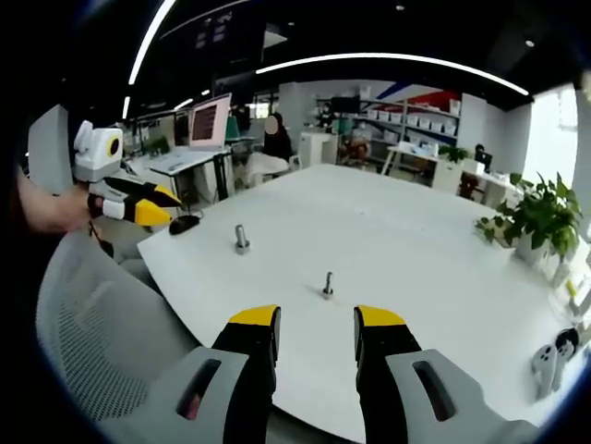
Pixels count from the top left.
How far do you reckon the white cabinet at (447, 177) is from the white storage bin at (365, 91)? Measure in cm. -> about 369cm
